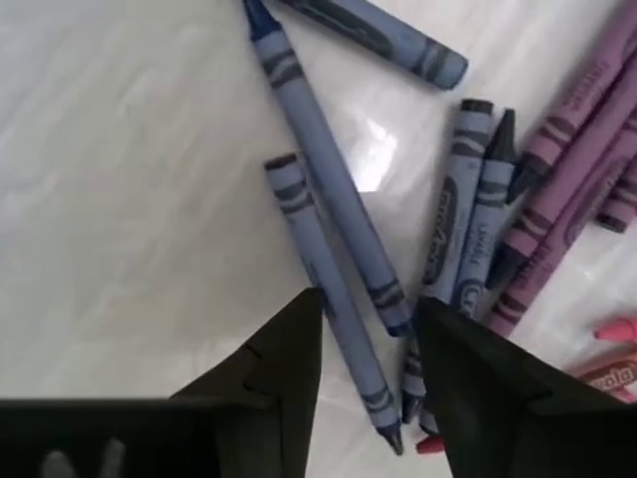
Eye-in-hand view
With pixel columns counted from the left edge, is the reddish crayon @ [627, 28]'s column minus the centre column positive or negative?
positive
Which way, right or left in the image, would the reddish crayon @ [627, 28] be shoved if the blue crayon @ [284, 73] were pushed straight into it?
right
